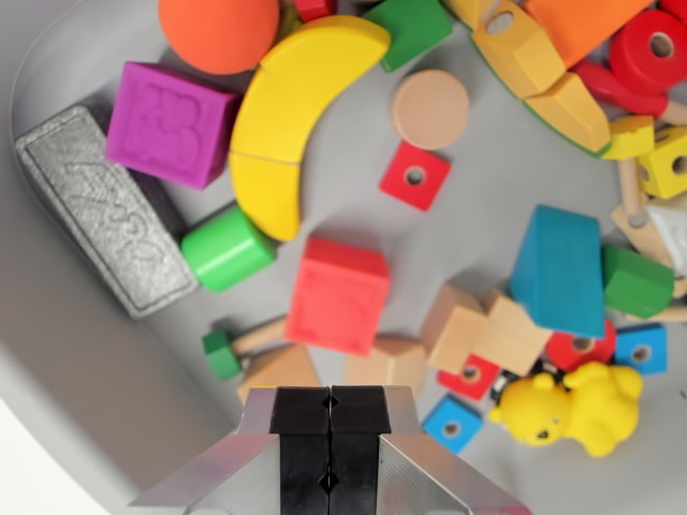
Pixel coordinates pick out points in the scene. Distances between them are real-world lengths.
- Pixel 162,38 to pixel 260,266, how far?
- Approx. 5.8 inches.
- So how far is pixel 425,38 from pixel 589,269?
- Approx. 6.8 inches.
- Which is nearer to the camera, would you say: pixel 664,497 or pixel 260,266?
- Pixel 260,266.
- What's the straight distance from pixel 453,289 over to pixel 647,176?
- Approx. 5.4 inches.
